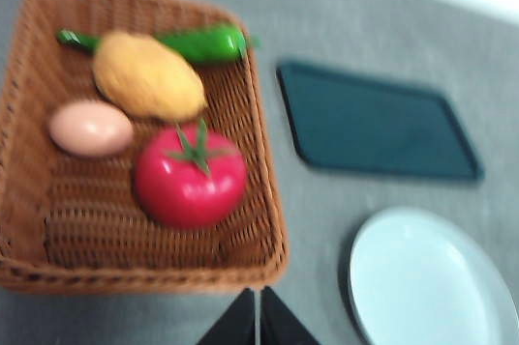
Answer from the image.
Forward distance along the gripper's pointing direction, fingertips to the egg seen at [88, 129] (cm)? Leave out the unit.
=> 21.9
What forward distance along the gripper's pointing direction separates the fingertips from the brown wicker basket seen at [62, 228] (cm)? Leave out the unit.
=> 18.6
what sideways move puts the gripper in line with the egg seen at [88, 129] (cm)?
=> left by 12.7
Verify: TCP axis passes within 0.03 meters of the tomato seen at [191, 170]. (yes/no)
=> No.
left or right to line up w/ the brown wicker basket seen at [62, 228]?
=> left
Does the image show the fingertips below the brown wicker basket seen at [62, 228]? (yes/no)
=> Yes.
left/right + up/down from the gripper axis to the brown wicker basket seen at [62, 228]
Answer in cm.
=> left by 14.3, then down by 6.4
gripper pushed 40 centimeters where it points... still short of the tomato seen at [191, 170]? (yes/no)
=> No.
